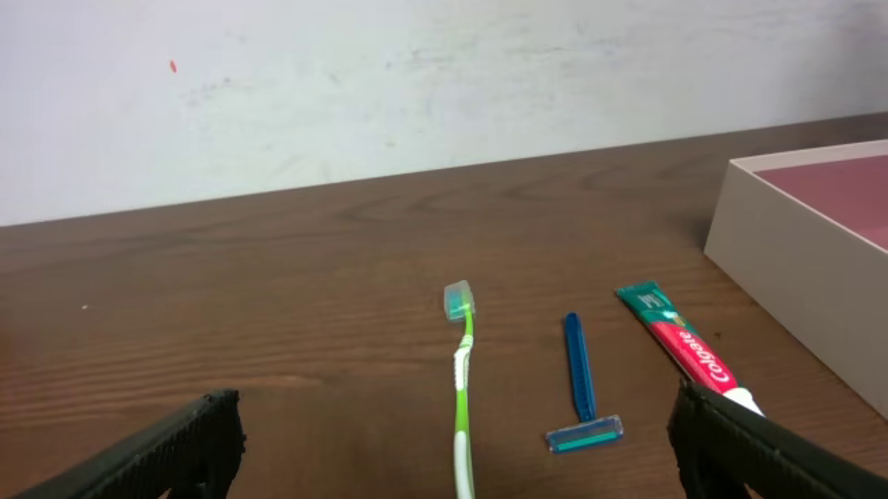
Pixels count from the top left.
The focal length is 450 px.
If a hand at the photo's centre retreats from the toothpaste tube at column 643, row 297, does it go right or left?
Left.

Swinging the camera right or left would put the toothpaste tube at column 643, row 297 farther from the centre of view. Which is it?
Left.

